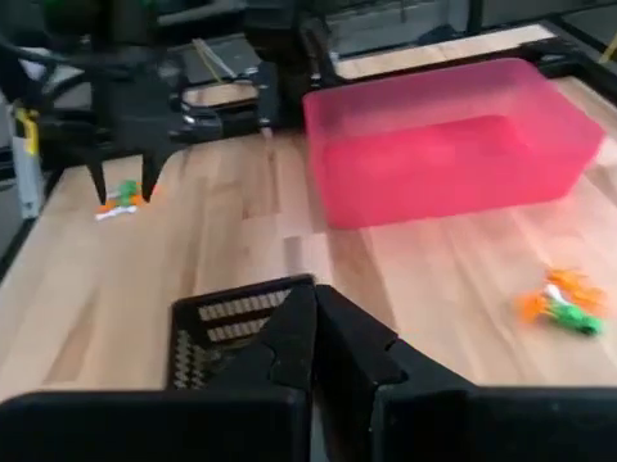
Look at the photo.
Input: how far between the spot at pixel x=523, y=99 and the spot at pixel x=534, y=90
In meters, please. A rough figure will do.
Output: 0.02 m
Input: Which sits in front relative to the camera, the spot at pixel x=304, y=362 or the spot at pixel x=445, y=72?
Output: the spot at pixel x=304, y=362
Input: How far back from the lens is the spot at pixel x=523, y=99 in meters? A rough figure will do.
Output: 0.49 m
